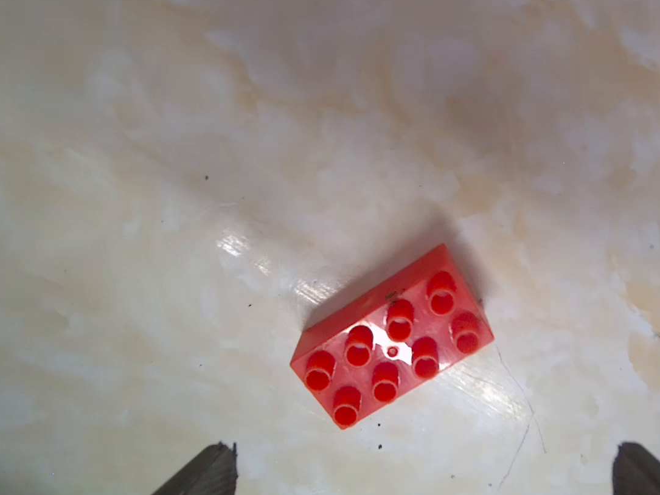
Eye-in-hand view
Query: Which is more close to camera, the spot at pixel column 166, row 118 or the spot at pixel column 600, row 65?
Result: the spot at pixel column 600, row 65
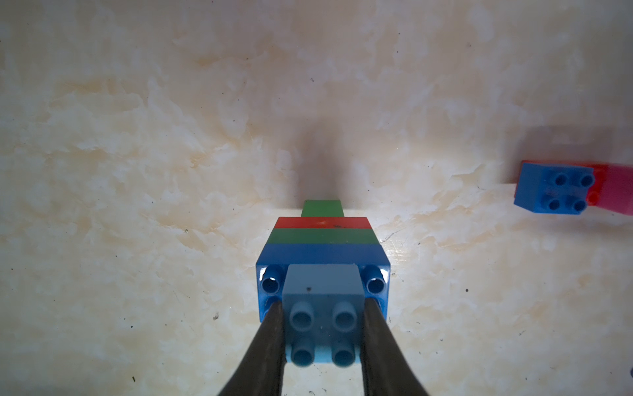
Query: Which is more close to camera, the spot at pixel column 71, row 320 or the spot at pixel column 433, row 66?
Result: the spot at pixel column 433, row 66
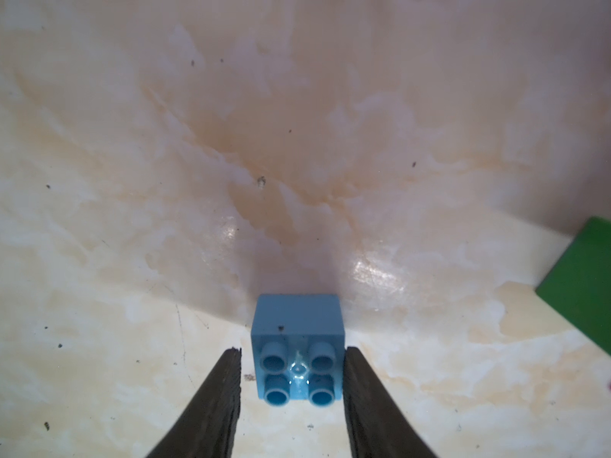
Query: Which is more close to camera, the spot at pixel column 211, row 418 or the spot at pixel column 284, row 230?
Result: the spot at pixel column 211, row 418
